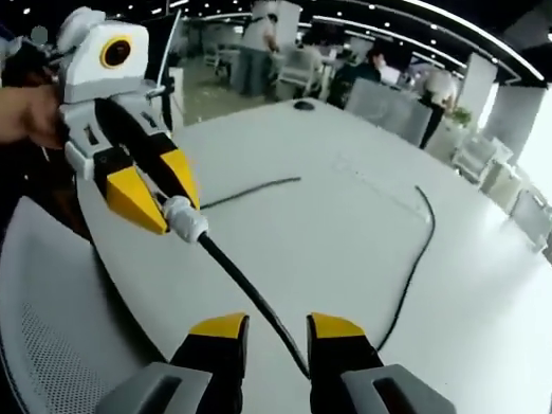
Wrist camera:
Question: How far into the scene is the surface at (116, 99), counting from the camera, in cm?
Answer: About 13.0 cm

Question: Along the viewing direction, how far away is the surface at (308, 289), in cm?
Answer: About 31.5 cm

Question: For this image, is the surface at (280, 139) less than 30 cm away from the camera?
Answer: No

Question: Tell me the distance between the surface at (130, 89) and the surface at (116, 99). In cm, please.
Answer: About 1.7 cm

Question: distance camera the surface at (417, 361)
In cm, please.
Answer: About 23.1 cm

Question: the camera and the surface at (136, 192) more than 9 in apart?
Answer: No

